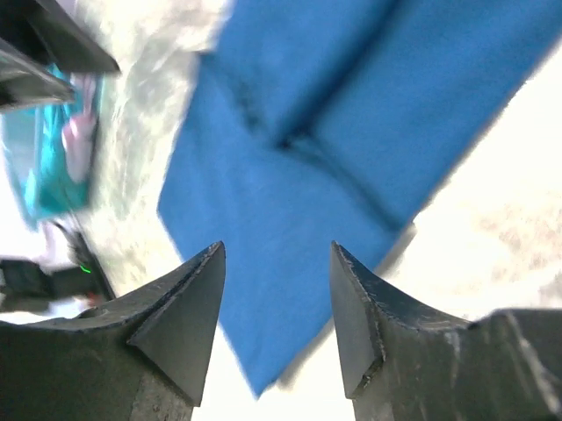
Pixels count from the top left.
For alignment with the blue cloth near x=313, y=144, the direction of travel is right.
The forward distance from the fingertips along the gripper's pointing direction to the blue cloth near x=313, y=144 is 93mm.
